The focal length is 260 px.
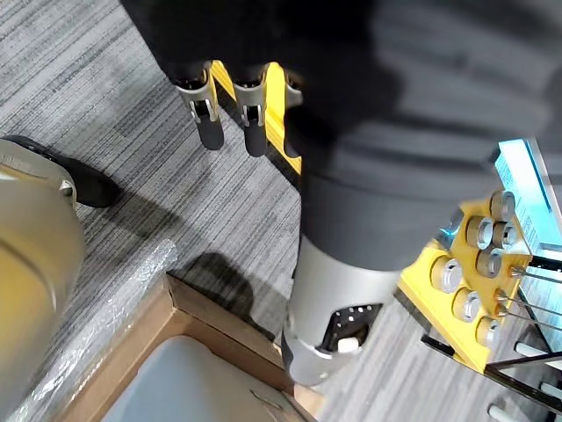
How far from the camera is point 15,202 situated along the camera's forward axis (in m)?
0.19

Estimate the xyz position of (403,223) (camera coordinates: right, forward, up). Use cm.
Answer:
(3.1, 7.1, -0.1)

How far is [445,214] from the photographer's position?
0.233 ft

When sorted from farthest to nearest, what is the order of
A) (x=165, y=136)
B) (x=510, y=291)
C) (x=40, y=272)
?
1. (x=510, y=291)
2. (x=165, y=136)
3. (x=40, y=272)

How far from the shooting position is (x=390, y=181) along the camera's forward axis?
6.3 centimetres

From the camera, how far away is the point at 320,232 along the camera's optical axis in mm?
83

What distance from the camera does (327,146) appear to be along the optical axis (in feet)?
0.22

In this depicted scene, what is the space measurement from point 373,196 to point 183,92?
112 mm

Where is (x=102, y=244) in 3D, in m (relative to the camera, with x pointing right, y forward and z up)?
(-0.373, 0.530, -0.053)

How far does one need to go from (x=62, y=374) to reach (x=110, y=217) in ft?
0.95

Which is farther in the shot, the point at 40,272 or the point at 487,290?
the point at 487,290

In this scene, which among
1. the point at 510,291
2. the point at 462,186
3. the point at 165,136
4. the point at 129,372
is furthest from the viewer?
the point at 510,291

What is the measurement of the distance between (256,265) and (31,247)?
514 mm

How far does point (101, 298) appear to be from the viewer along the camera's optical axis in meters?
0.51

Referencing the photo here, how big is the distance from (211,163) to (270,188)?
157 millimetres

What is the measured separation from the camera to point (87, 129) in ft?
1.71

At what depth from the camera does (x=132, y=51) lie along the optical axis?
54.8cm

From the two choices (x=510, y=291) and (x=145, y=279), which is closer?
(x=145, y=279)

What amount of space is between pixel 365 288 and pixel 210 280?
1.947 feet

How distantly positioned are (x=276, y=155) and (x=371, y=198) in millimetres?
640

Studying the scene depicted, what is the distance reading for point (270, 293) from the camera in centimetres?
69.1

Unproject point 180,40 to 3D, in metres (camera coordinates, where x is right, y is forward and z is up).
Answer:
(-0.032, 0.077, 0.051)

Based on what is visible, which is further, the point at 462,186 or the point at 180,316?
the point at 180,316
